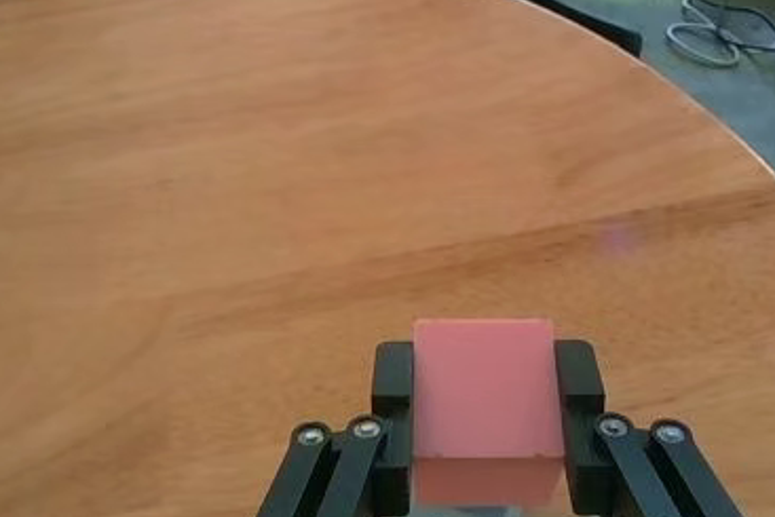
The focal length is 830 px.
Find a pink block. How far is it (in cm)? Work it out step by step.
Pixel: (488, 406)
Edges: (487, 321), (487, 503)
Size in pixels = 503 - 321 = 182 px
Real size ≈ 3.6 cm
Distance from the camera = focal length * real size / size in pixels = 830 * 3.6 / 182 = 16.4 cm
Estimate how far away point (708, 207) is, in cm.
31.4
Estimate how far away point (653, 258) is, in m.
0.300
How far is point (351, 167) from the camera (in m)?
0.337
